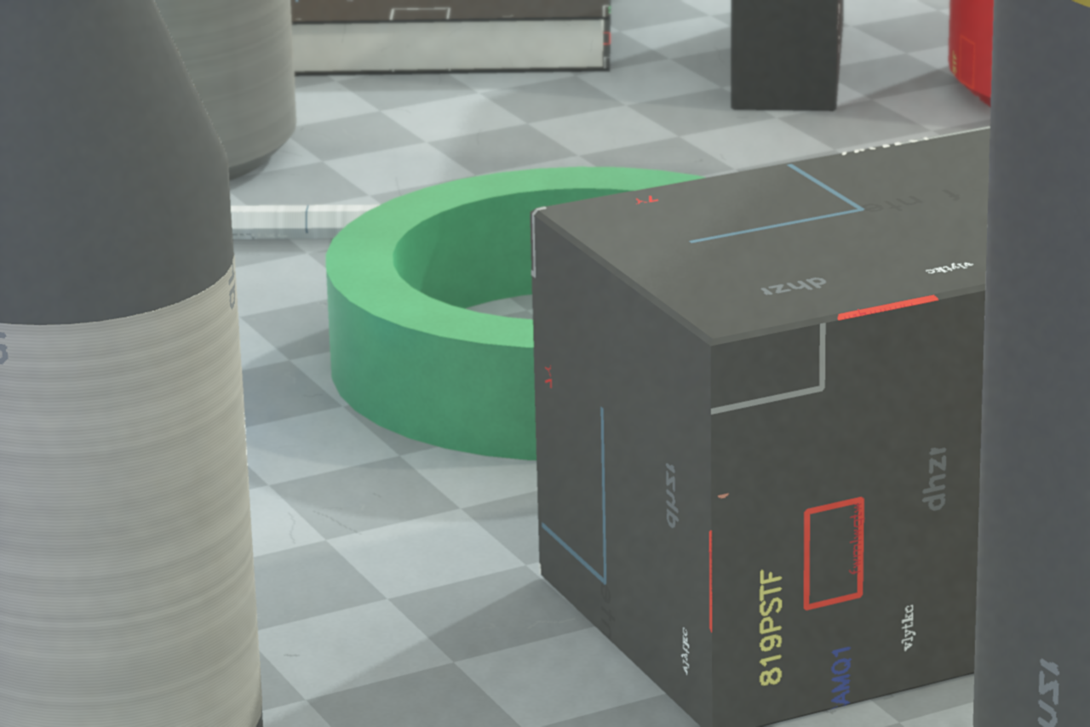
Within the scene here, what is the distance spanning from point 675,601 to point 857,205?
0.078 m

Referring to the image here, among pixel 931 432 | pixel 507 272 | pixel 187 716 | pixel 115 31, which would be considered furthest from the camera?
pixel 507 272

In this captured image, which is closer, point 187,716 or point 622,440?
point 187,716

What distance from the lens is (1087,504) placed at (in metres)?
0.440

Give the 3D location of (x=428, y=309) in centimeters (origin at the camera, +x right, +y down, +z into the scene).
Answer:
(-2.3, -1.1, 68.2)

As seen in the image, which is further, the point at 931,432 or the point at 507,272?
the point at 507,272

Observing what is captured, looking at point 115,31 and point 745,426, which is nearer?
point 115,31

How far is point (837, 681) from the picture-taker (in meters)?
0.575

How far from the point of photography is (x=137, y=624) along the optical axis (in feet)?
1.701

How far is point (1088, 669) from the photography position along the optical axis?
44.8 cm

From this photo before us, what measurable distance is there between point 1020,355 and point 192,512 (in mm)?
137

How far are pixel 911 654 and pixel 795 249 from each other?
71mm

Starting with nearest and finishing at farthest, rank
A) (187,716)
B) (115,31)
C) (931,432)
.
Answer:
(115,31), (187,716), (931,432)

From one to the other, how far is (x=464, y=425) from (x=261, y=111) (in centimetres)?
17.0

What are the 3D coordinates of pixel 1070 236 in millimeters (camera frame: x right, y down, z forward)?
(66, -16, 430)

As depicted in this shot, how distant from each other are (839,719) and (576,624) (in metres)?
0.057

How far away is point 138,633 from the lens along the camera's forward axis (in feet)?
1.703

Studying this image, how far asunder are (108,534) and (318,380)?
20.2 cm

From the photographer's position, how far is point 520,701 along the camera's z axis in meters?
0.582

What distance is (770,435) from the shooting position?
55.1 centimetres

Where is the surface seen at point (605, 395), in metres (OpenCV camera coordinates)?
(0.010, 0.005, 0.582)

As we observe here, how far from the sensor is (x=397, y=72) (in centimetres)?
89.7

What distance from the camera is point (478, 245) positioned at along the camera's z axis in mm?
743
